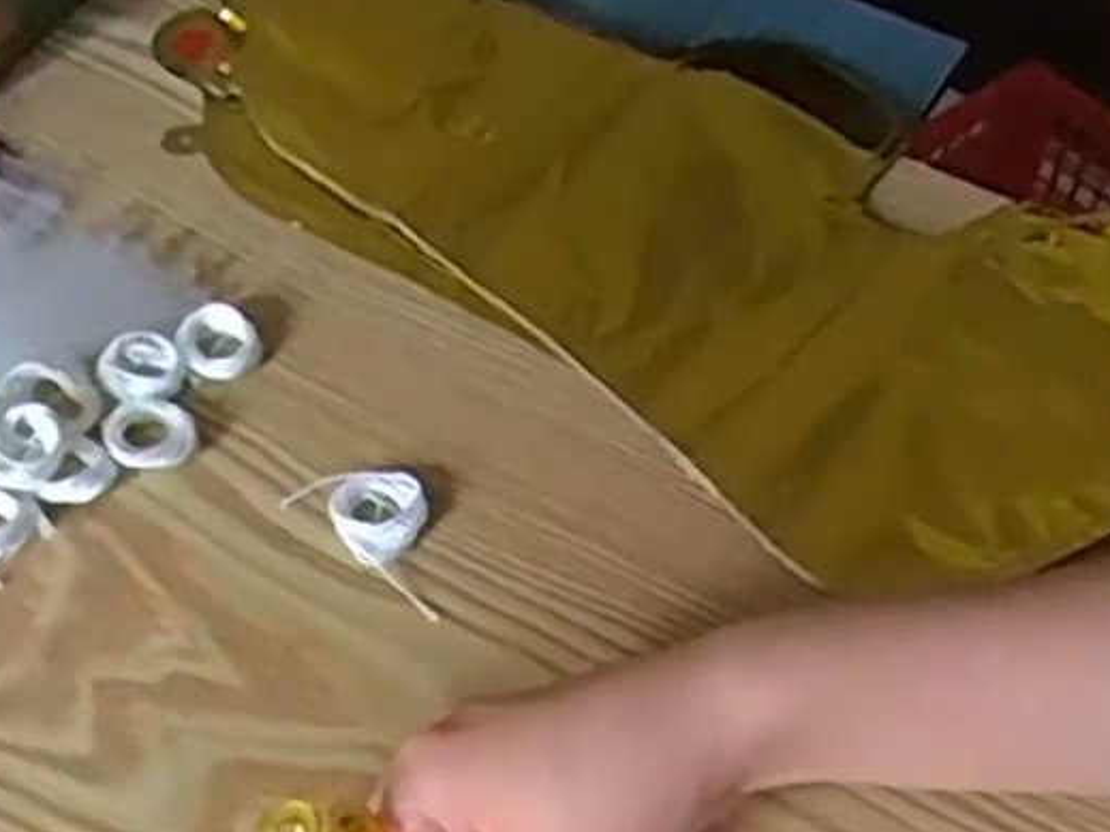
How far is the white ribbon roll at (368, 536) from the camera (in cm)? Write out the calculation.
Edges: (282, 496), (439, 616)
Physical size ≈ 6.1 cm
Apparent size = √((439 - 282)² + (616 - 496)²) = 198 px
Focal length ≈ 1520 px
Depth = focal length × physical size / apparent size = 1520 × 6.1 / 198 = 46.8 cm
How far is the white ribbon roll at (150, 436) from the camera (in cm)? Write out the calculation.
Edges: (100, 436), (199, 437)
Physical size ≈ 3.1 cm
Apparent size = √((199 - 100)² + (437 - 436)²) = 99 px
Depth = focal length × physical size / apparent size = 1520 × 3.1 / 99 = 47.6 cm
